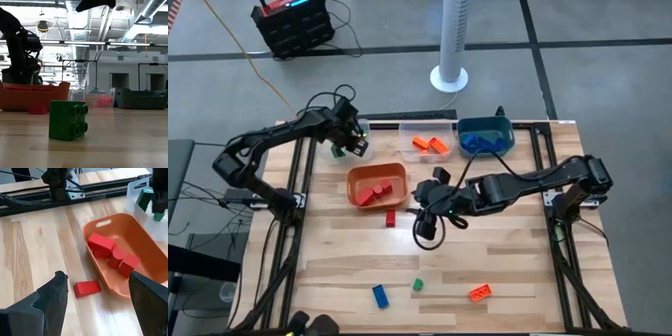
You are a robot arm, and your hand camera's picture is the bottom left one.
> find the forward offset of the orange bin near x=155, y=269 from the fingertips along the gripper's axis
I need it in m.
About 0.235 metres.
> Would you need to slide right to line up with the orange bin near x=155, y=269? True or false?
True.
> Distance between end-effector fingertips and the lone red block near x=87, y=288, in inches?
About 10.0 inches.
